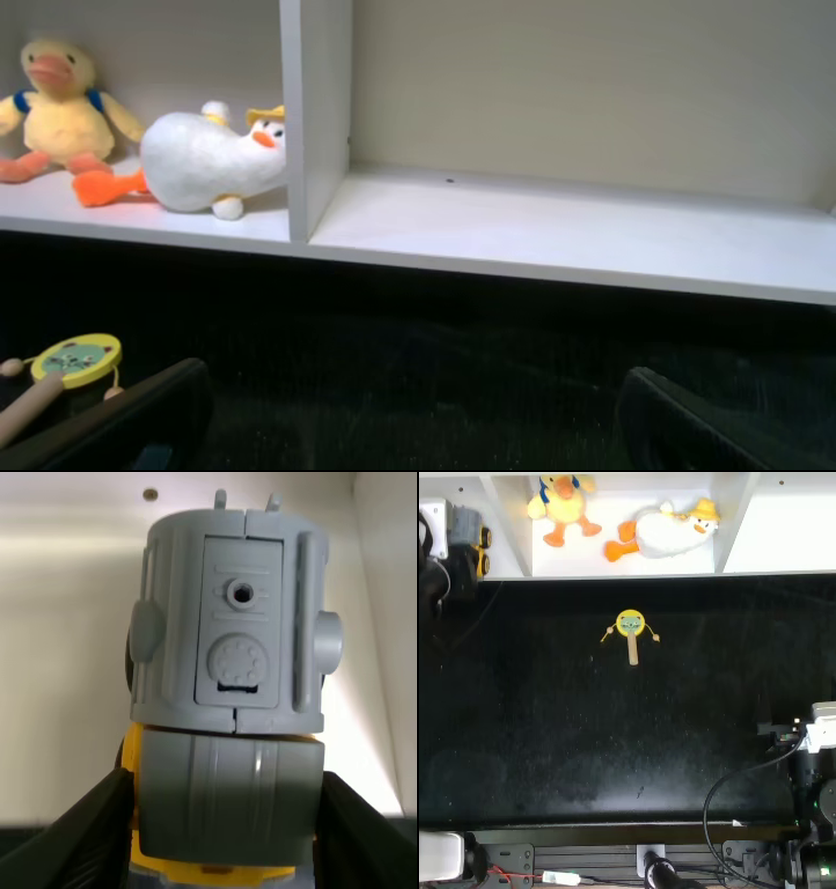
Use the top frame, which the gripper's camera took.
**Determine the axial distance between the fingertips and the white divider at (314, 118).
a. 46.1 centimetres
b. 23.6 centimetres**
b

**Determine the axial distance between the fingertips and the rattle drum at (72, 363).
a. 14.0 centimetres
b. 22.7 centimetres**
a

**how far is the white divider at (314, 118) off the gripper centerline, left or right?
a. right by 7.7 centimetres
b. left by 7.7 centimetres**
b

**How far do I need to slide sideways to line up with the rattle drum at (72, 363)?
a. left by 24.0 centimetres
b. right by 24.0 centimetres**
a

